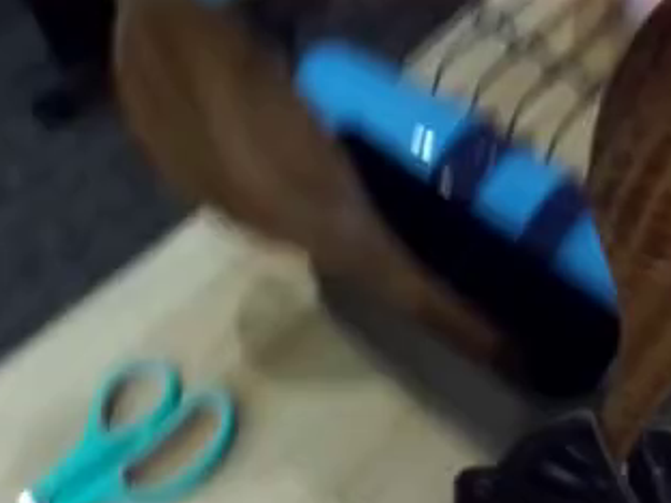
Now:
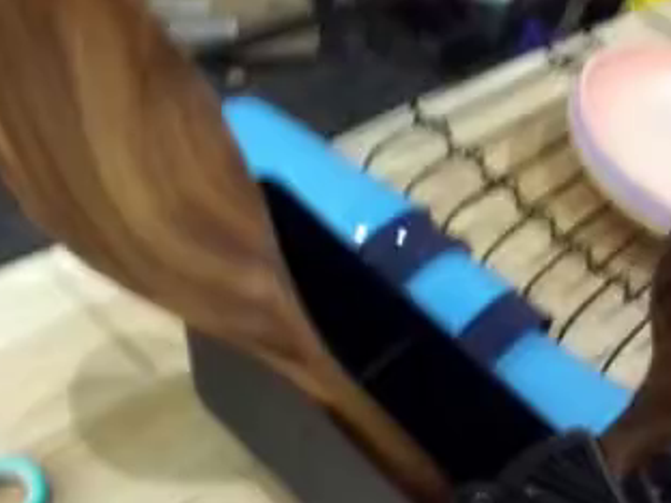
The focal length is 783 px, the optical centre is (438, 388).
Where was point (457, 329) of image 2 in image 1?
[520, 229]
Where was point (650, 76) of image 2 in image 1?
out of view
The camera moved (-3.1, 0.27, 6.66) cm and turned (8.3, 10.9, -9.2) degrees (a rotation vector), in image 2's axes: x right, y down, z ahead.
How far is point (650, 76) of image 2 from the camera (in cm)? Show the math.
In image 1: out of view, so can't triangulate
Depth by eye ~ 53.1 cm
